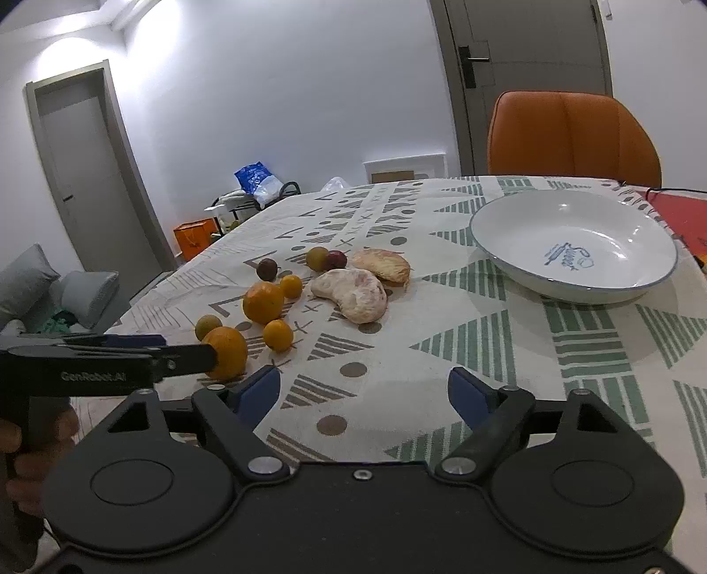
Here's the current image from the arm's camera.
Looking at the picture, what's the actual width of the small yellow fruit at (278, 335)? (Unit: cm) I'd estimate 2.5 cm.
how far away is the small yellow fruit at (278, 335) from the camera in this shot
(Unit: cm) Approximately 25.2 cm.
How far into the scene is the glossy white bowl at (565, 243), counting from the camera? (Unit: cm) About 29.3 cm.
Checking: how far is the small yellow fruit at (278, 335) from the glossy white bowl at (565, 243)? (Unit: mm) I'd say 291 mm.
